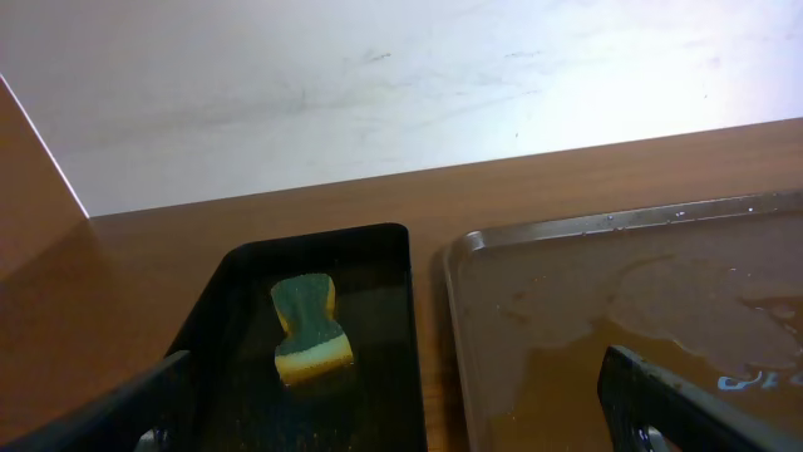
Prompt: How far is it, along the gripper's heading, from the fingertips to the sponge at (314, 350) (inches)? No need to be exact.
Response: around 6 inches

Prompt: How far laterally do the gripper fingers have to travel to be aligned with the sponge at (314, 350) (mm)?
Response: left by 65 millimeters

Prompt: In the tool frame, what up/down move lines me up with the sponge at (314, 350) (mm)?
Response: down by 139 millimeters

